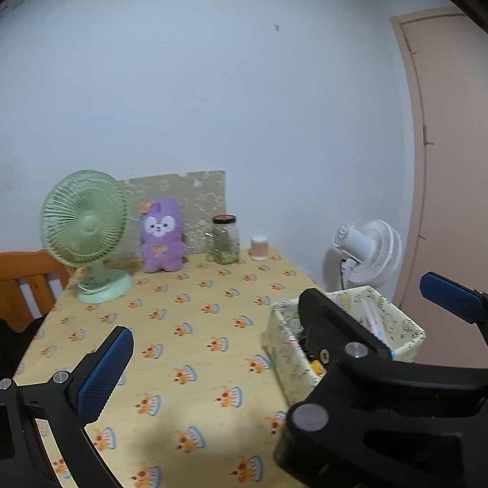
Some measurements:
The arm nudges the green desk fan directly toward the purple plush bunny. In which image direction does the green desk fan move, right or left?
right

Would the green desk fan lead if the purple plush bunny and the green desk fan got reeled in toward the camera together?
yes

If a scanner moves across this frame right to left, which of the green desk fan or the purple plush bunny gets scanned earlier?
the purple plush bunny

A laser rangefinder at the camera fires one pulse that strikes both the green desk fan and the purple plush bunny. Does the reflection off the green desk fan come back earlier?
yes

